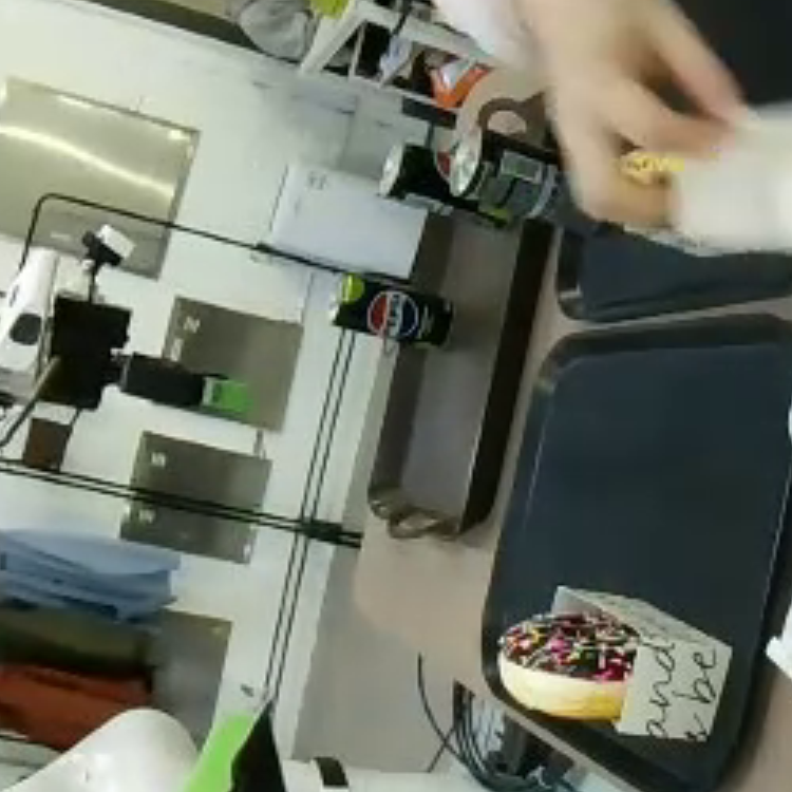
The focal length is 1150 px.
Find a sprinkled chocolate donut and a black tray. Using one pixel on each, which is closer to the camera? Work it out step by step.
Sprinkled chocolate donut: at (568, 660), depth ≈ 54.5 cm
Black tray: at (660, 476), depth ≈ 64.6 cm
Compare the depths: 54.5 < 64.6
Answer: sprinkled chocolate donut
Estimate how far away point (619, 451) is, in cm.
69.3
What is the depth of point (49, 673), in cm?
377.2
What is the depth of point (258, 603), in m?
4.03
